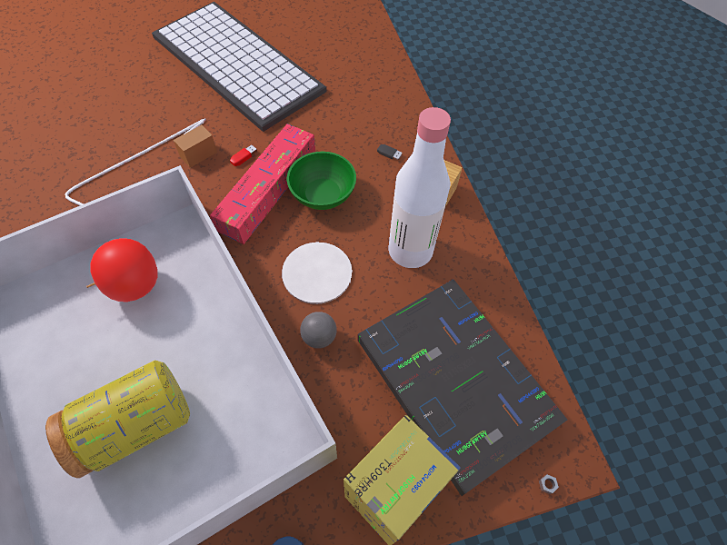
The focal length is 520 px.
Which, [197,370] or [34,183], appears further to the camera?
[34,183]

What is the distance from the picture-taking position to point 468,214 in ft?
2.39

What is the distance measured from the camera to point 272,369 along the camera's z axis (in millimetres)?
608

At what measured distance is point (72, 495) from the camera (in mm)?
537

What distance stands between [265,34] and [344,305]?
545 millimetres

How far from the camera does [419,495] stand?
0.43 meters

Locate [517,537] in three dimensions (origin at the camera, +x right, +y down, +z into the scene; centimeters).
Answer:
(34.5, 59.3, 117.1)

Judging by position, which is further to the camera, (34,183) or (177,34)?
(177,34)

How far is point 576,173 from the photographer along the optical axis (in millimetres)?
1707

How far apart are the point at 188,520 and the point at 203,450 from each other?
0.221ft

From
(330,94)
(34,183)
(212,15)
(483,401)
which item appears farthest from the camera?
(212,15)

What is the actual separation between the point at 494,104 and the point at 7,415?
1716 millimetres

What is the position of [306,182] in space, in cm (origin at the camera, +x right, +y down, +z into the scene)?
(-8.1, -12.8, 74.3)

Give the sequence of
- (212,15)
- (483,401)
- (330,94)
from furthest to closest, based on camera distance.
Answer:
(212,15) > (330,94) > (483,401)

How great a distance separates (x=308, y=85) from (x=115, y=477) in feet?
1.99

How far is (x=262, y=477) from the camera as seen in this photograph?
54.9cm

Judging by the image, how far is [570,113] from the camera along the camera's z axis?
1.84 meters

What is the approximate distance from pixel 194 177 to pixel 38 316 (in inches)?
10.63

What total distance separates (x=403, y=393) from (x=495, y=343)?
0.413 ft

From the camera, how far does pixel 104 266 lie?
0.59m

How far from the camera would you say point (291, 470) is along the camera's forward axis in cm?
48.5

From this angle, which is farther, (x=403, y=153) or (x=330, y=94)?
(x=330, y=94)

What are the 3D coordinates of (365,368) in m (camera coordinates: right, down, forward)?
(0.003, 0.113, 0.614)
